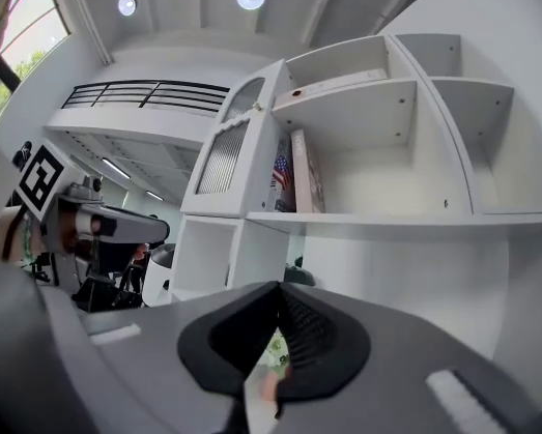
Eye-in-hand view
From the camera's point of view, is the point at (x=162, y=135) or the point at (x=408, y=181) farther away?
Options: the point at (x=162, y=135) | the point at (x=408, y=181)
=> the point at (x=162, y=135)
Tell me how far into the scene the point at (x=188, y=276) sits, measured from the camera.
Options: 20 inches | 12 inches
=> 20 inches
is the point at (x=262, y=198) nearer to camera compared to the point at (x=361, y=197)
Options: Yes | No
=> Yes
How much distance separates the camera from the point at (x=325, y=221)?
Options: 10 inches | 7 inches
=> 10 inches
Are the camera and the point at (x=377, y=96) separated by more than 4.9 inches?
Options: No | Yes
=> Yes
